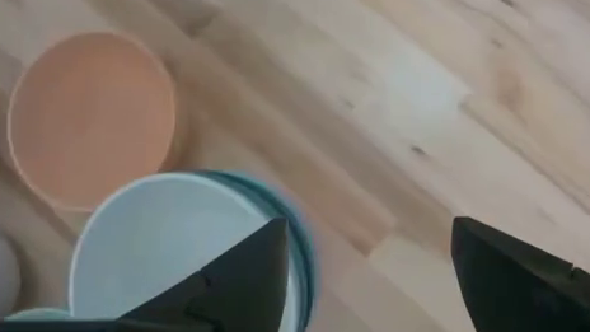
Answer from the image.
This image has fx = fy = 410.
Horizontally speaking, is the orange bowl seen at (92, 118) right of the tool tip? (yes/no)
No.
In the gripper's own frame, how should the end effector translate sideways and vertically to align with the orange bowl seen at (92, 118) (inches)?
Left: 9.2 inches, down: 1.7 inches.
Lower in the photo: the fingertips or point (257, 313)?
Point (257, 313).
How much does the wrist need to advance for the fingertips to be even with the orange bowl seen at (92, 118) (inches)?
Approximately 11.1 inches.
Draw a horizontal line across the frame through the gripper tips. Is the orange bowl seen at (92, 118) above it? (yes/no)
Yes.
